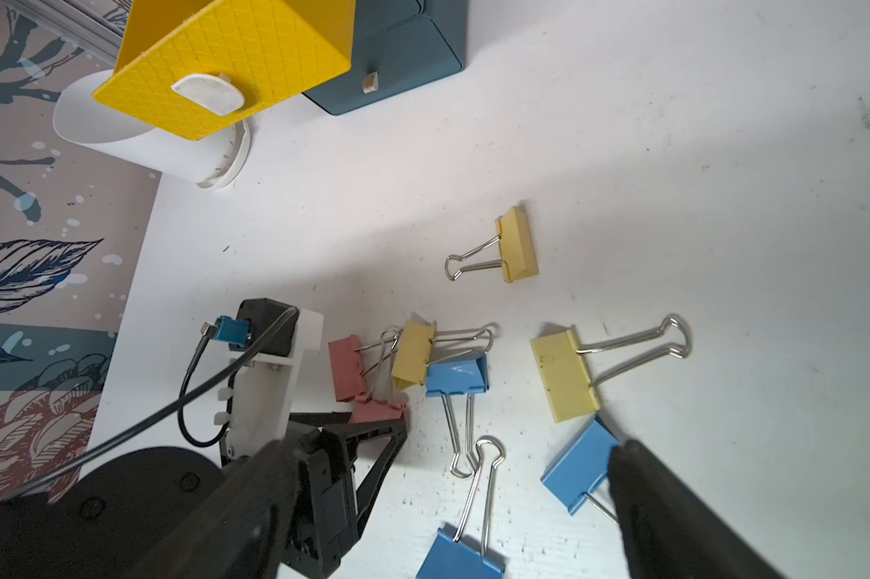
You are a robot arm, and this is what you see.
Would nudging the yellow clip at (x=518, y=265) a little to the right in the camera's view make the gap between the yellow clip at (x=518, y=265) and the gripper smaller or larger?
Larger
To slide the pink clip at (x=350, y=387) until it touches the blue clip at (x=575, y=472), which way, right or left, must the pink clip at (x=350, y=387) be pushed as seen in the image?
Right
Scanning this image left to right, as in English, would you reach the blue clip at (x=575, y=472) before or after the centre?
After
